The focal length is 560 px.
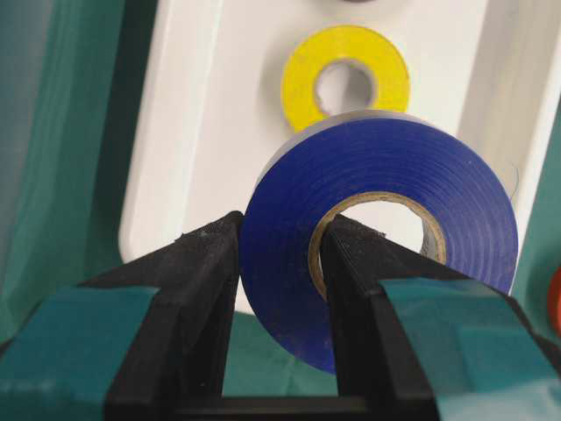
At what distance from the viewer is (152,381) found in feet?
0.24

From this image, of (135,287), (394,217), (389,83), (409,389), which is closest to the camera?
(409,389)

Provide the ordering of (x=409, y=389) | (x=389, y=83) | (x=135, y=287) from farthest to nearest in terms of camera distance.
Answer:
(x=389, y=83) > (x=135, y=287) > (x=409, y=389)

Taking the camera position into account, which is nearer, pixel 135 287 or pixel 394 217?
pixel 135 287

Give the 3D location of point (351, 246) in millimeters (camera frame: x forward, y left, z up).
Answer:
(123, -18, -9)

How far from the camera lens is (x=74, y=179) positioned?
36.2 cm

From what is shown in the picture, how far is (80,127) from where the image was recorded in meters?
0.36

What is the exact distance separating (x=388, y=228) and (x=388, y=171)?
21.8 centimetres

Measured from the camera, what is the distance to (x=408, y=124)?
0.13 metres

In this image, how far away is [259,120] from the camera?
0.35 meters

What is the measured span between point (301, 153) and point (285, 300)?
40 mm

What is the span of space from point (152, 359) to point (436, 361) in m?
0.04

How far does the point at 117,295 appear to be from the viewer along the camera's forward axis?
0.09 metres

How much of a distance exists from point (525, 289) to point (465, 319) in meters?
0.29

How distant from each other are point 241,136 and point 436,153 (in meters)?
0.23

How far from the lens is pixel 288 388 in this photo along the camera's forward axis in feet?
1.19

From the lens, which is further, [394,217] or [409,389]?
[394,217]

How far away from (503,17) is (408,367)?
314 millimetres

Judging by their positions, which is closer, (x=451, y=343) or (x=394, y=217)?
(x=451, y=343)

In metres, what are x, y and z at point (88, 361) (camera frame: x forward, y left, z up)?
(0.076, 0.025, -0.021)

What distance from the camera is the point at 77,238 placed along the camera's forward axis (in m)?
0.37

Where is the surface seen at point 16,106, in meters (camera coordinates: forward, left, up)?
(0.360, 0.166, 0.065)

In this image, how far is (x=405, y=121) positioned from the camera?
134 millimetres
